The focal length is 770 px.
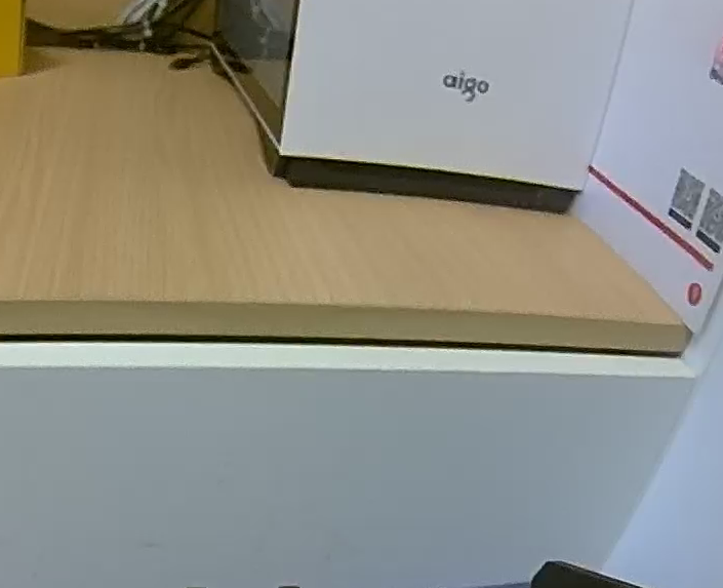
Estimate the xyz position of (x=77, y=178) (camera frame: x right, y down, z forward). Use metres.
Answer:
(-0.156, -0.069, 0.406)

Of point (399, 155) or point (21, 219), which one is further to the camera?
point (399, 155)

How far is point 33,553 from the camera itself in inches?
13.63

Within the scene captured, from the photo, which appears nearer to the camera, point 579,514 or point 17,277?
point 17,277

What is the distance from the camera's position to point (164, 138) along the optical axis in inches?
19.32

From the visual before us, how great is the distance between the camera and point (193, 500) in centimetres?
35.4

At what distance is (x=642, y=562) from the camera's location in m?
0.42

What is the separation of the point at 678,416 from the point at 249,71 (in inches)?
14.22

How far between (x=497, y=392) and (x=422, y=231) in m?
0.10

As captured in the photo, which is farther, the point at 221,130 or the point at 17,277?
the point at 221,130

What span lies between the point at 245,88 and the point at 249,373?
0.30m

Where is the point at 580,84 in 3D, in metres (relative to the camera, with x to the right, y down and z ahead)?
(0.141, -0.134, 0.459)

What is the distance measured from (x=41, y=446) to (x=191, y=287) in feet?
0.32

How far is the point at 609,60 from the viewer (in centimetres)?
45.5

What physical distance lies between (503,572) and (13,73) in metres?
0.55

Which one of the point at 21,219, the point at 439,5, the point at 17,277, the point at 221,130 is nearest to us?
the point at 17,277

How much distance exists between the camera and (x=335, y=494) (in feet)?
1.23

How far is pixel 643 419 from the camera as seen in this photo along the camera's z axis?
0.40m

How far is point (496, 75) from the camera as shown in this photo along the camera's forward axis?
1.451 ft

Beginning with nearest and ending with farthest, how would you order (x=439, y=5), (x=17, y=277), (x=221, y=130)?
(x=17, y=277)
(x=439, y=5)
(x=221, y=130)

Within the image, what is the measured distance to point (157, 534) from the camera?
361mm

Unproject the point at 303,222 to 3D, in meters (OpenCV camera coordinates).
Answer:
(-0.030, -0.038, 0.399)

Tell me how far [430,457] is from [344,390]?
0.226 feet
